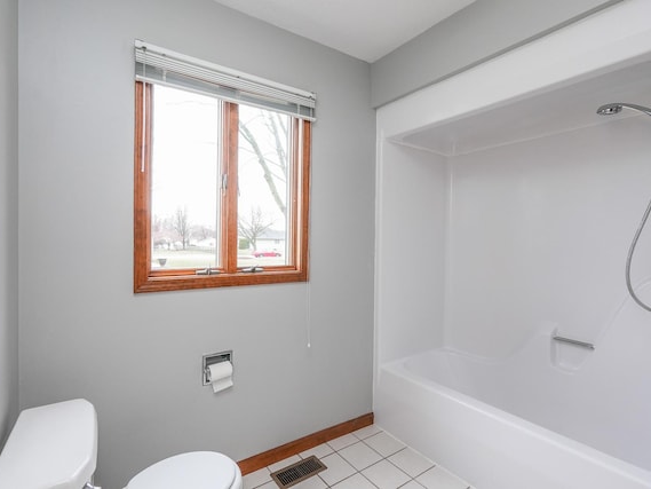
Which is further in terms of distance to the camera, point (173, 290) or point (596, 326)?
point (596, 326)

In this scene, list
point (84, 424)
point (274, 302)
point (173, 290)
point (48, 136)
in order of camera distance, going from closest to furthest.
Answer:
point (84, 424) < point (48, 136) < point (173, 290) < point (274, 302)

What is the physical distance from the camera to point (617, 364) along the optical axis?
1948 mm

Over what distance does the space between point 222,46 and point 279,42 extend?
361 millimetres

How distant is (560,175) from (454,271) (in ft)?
3.20

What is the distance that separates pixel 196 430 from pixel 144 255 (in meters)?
0.94

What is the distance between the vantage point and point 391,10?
1804 mm

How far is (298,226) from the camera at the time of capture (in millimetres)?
2079

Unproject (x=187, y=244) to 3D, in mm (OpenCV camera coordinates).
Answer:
(-734, 0, 1741)

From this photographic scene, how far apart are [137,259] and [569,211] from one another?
252 cm

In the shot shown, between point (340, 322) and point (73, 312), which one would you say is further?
point (340, 322)

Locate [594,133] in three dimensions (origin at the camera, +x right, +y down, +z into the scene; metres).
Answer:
(1.61, -0.67, 2.08)

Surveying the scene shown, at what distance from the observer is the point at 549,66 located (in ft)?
4.91

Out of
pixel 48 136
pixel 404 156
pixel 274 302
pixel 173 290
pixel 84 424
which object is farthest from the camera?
pixel 404 156

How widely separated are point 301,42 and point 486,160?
1588mm

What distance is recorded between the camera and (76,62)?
137 centimetres

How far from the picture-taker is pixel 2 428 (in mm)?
1095

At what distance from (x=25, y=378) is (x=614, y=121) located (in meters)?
3.21

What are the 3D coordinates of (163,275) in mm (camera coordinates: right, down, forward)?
(-821, 156, 1654)

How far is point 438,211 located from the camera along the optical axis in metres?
2.73

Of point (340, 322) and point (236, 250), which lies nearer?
point (236, 250)

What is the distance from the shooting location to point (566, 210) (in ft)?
7.19

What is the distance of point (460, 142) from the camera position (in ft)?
8.13
